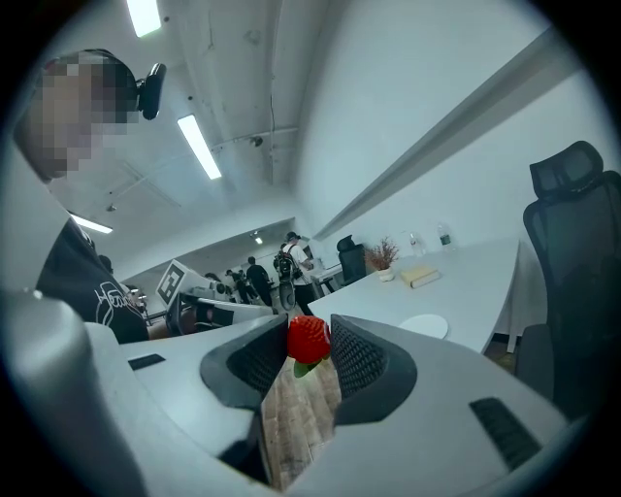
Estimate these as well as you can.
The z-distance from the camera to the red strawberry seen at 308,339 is 0.09 m.
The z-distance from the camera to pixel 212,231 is 2.98 m.
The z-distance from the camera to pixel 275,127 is 1.84 m.
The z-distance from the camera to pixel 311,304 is 1.05 m.
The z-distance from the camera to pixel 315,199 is 2.42 m.
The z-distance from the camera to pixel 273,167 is 2.79 m.
